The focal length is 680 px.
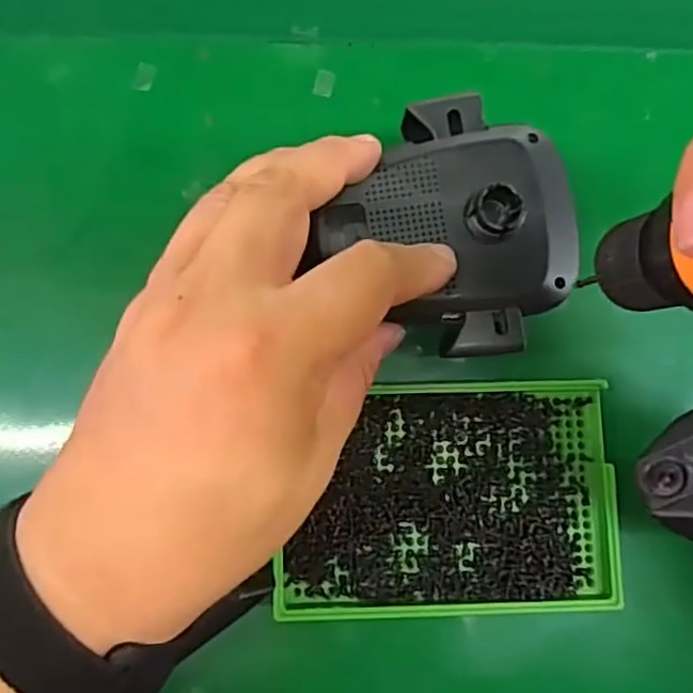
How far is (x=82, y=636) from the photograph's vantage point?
19.1 centimetres

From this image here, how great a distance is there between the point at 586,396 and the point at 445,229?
10.2 centimetres

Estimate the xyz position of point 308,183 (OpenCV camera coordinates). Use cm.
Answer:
(-1.2, -5.1, 21.1)

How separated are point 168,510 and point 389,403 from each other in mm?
123

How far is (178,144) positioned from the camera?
312mm

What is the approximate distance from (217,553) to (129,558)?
0.024 m

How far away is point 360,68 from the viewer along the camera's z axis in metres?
0.330

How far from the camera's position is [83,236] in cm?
31.0

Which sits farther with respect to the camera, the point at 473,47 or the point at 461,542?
the point at 473,47

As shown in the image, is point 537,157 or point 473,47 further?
point 473,47

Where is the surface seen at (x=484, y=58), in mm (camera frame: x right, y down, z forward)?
(67, -141, 328)

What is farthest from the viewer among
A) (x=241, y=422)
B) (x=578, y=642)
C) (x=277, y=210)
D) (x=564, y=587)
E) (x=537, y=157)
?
(x=578, y=642)

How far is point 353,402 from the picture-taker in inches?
9.13

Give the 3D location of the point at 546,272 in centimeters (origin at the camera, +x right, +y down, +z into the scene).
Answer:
(7.2, -2.6, 24.2)

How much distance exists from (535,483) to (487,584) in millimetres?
45

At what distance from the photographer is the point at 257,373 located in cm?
17.8

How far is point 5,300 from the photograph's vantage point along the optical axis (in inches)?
11.81

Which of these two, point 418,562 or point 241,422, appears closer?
point 241,422

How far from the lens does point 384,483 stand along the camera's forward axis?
0.911ft

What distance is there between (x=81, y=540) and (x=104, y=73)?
0.219 metres

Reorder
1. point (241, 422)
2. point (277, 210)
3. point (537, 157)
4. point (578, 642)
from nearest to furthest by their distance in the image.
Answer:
point (241, 422), point (277, 210), point (537, 157), point (578, 642)

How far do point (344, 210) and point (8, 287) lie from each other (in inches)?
6.42

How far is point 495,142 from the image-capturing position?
0.244 metres
